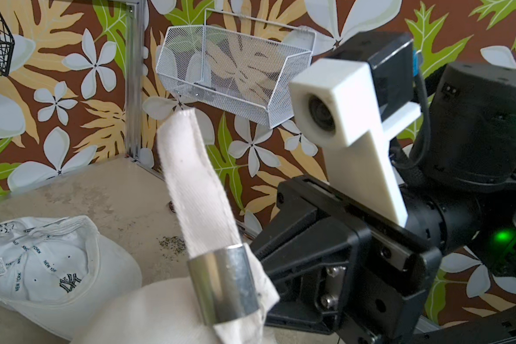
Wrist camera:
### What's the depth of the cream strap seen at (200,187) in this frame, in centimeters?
Roughly 8.9 cm.

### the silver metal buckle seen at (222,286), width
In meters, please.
I'd say 0.018 m.

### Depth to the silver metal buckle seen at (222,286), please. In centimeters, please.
Looks like 8.7 cm.

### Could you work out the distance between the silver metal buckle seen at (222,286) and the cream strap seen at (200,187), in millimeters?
28 mm

